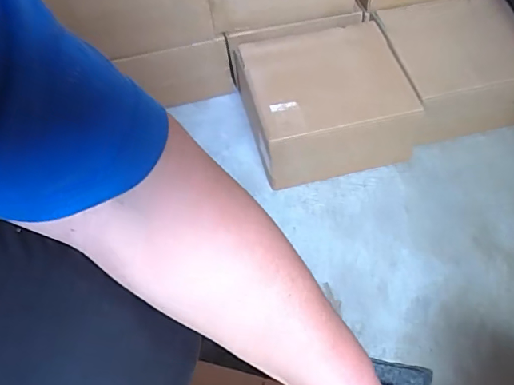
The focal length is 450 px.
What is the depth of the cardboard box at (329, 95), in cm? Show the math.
Endpoints: (248, 119), (410, 83)
Real size ≈ 29.3 cm
Size in the image = √((410 - 248)² + (119 - 83)²) = 166 px
Depth = focal length · real size / size in the image = 450 · 29.3 / 166 = 79.4 cm
